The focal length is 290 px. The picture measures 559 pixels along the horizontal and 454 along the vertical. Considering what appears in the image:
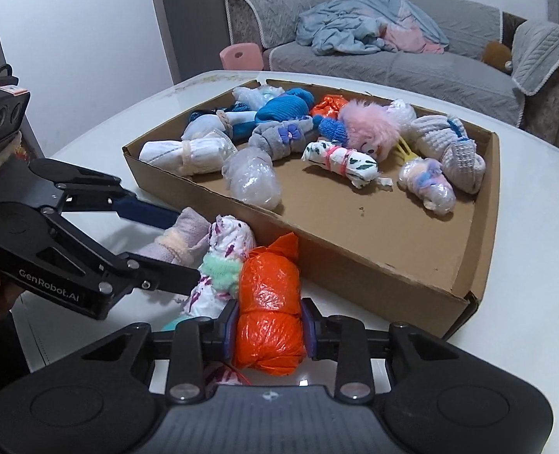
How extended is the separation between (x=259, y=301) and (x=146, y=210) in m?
0.120

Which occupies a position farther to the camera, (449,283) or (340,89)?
(340,89)

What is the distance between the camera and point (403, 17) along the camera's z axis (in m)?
1.094

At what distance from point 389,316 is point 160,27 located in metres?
1.723

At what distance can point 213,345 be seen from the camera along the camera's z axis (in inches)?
3.62

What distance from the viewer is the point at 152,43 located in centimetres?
122.6

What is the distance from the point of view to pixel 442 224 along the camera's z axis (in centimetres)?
20.2

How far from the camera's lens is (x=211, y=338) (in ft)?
0.310

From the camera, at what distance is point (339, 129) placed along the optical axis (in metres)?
0.248

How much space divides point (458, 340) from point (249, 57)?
1350 millimetres

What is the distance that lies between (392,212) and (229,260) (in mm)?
132

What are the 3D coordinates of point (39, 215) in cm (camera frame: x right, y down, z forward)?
(-13.1, -0.8, 11.8)

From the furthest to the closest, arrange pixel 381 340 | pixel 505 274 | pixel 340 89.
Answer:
pixel 340 89, pixel 505 274, pixel 381 340

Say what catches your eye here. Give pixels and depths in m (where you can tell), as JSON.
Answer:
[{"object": "green band", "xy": [221, 270]}, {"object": "grey sofa", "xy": [388, 65], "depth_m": 0.972}, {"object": "box", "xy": [349, 270], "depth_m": 0.148}]

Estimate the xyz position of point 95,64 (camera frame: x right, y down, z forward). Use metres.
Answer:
(-0.872, -0.800, 1.021)

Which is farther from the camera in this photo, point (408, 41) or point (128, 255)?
point (408, 41)

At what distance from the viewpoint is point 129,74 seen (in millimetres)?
1199

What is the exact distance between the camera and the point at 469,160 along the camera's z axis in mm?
195
